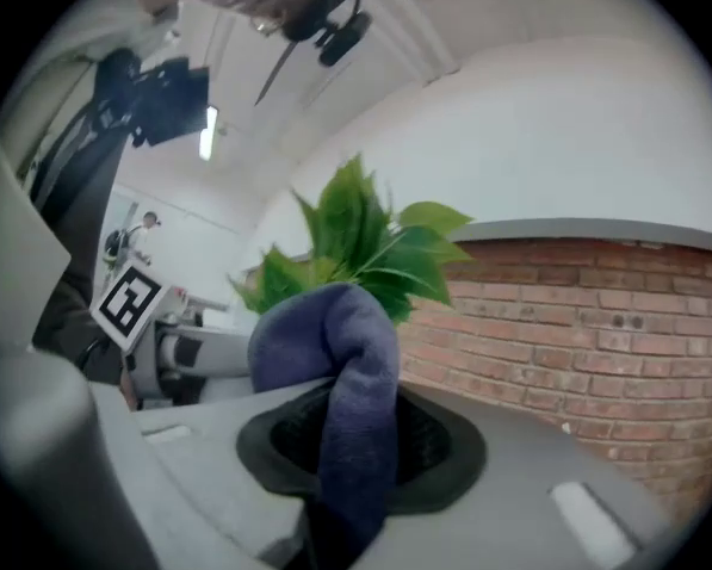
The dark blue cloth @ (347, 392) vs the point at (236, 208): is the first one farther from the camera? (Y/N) N
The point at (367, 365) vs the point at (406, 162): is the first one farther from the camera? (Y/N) N
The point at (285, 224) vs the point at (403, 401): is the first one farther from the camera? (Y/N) Y
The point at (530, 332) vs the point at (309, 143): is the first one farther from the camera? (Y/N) N
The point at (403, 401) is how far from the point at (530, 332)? approx. 0.558 meters
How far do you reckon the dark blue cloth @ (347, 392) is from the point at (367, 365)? approx. 0.018 meters
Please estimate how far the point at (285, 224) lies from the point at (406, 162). approx. 1.331 meters
